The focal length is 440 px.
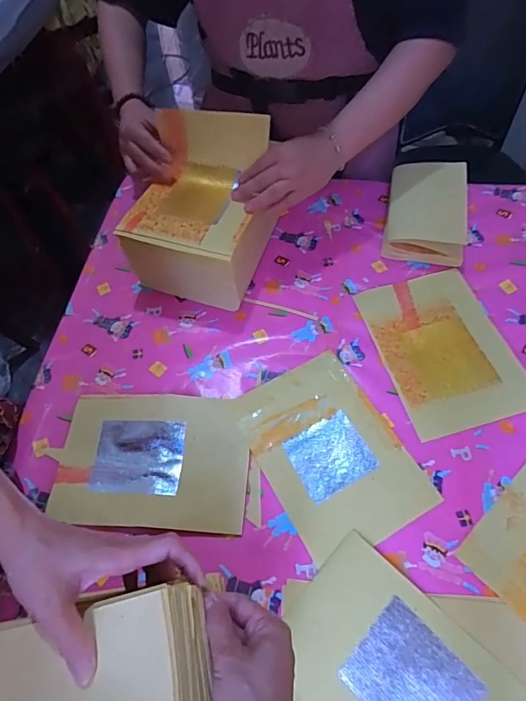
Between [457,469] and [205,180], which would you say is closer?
[457,469]

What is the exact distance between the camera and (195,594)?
0.345 meters

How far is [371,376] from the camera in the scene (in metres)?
0.578

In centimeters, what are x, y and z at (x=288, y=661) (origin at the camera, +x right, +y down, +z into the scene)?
(1.8, 22.1, 31.2)

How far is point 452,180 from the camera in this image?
2.102 feet

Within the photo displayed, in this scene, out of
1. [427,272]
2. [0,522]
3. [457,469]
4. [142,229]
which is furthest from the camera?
[427,272]

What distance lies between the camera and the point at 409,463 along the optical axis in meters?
0.521

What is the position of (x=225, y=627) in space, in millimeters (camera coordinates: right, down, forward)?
(-28, 212, 336)

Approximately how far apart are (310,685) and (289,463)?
21.3 cm

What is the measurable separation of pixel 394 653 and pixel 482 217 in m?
0.612

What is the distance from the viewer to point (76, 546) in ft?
1.053

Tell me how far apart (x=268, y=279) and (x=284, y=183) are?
0.481ft

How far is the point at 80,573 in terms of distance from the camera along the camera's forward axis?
1.043ft

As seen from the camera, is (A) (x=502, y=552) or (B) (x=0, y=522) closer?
(B) (x=0, y=522)

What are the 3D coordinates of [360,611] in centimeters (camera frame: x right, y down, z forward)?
(9.8, 26.2, 44.2)

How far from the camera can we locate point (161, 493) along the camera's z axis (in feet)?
1.662

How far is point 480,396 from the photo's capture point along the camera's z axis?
0.551 m

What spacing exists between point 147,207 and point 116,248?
0.146 metres

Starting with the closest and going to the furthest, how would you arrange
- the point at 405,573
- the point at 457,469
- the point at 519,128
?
the point at 405,573, the point at 457,469, the point at 519,128

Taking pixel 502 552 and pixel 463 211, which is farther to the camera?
pixel 463 211

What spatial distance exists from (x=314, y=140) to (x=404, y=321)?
0.877 ft

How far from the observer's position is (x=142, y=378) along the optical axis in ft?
1.947

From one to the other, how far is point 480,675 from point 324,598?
0.516ft
